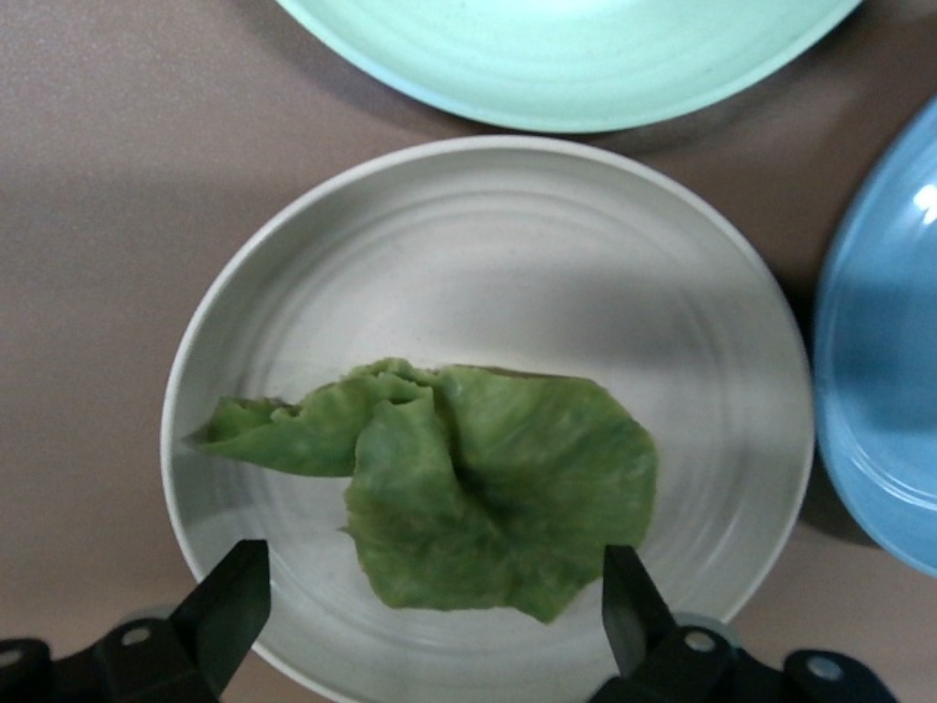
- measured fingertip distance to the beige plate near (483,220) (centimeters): 10.3
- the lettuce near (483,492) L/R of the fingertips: right
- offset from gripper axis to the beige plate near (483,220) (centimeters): right: 1.3; up: 10.2
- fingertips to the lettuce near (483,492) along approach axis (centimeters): 2.1
